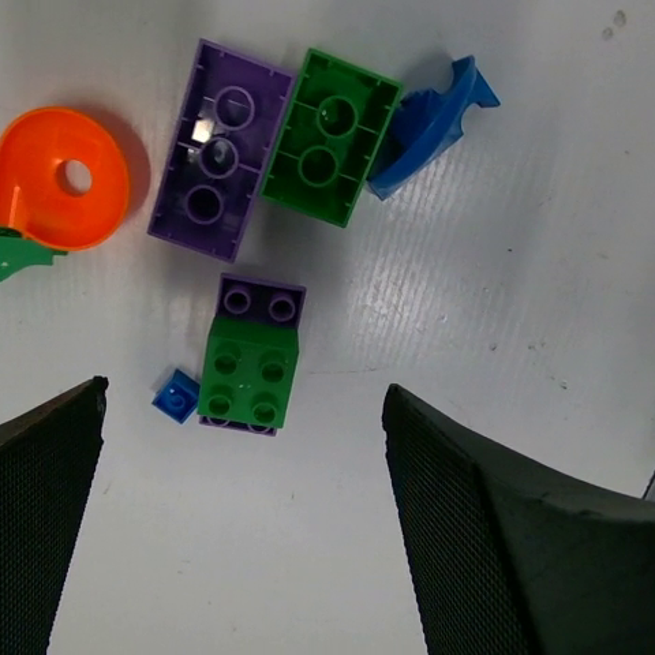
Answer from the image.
(1) right or left: where does the green brick @ column 341, row 108 have to go to get to the purple lego @ column 235, row 101?
Solution: left
(2) Does 0.14 m of forward motion overshoot the purple lego @ column 235, row 101, in terms of where the gripper's fingertips end up?
Solution: yep
